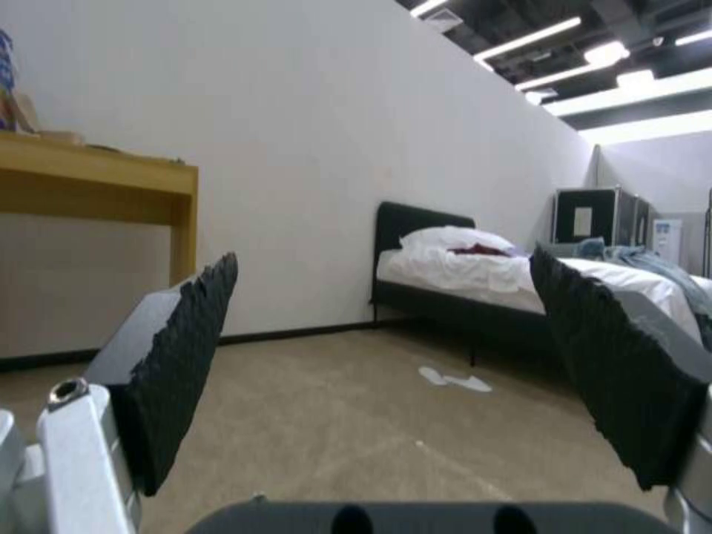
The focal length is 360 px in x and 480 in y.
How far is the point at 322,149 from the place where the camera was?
106.27 inches

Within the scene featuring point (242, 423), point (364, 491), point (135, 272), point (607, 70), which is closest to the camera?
point (364, 491)

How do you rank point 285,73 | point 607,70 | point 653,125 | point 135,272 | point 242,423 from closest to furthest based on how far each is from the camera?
point 242,423
point 135,272
point 285,73
point 653,125
point 607,70

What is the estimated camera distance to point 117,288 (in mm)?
1937

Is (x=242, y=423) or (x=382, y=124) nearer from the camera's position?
(x=242, y=423)

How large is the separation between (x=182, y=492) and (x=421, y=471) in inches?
28.92

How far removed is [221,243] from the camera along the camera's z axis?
224.2cm

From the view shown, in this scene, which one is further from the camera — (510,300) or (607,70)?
(607,70)

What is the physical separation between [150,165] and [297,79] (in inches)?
48.36

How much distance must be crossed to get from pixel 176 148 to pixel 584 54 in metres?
7.593

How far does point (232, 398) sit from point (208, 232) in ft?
3.007

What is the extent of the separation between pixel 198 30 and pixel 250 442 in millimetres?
1812

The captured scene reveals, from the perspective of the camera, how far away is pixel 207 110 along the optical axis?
2.167m

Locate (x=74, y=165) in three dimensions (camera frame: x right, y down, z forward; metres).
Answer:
(-1.163, -0.314, 1.479)

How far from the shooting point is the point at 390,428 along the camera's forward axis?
1.470 metres

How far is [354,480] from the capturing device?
1132mm

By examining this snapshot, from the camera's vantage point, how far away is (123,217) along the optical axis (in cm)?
183.8

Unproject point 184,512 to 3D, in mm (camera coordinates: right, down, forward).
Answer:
(-453, 484, 942)

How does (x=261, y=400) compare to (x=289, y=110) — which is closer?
(x=261, y=400)

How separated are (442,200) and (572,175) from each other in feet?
10.435

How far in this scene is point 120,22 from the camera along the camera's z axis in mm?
1871

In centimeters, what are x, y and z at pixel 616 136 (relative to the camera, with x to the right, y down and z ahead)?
(421.4, -158.8, 583.1)

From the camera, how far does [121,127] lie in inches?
74.45
